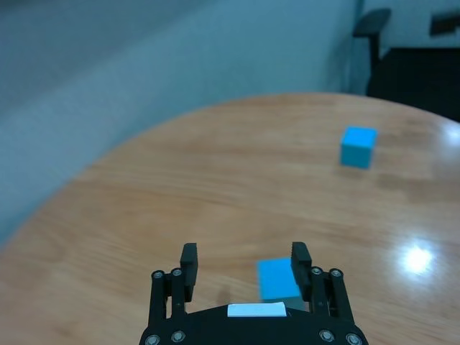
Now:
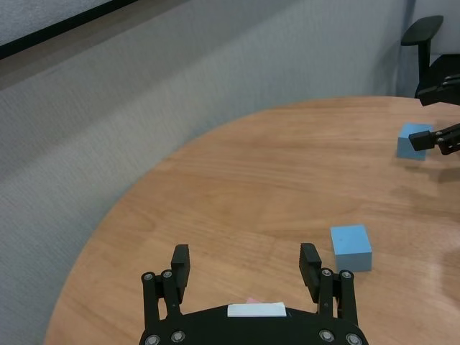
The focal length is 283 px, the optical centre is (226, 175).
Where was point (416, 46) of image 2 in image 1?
[367, 38]
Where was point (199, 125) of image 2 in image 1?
[130, 125]
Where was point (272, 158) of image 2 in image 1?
[207, 165]
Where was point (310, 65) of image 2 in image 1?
[259, 57]
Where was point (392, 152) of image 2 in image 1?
[335, 159]
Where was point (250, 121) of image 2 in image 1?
[187, 121]
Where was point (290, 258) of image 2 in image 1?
[214, 296]
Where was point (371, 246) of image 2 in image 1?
hidden
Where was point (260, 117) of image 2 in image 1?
[199, 116]
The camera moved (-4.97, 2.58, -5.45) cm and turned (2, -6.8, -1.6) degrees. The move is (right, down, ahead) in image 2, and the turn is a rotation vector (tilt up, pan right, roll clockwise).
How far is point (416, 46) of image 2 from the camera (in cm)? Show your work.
Same point in image 1: (367, 38)
Lens distortion: small
With the camera's turn undone = (367, 38) rotated by (-2, 6.8, 1.6) degrees = (413, 46)
Parallax in x = 413 - 416 = -3 px, too small to triangulate
Depth by eye ≈ 113.1 cm
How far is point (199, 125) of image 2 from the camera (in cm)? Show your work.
Same point in image 1: (130, 125)
Lens distortion: small
With the camera's turn undone = (130, 125) rotated by (-2, 6.8, 1.6) degrees = (168, 134)
Parallax in x = 168 - 199 = -31 px
Pixels from centre = 168 - 226 = -58 px
Depth = (focal length * move right - pixels from centre * move ahead) / parallax = (283 * (-4.97) - (-58) * (-5.45)) / (-31) = (-1406.51 - 316.1) / (-31) = -1722.61 / (-31) = 55.6 cm
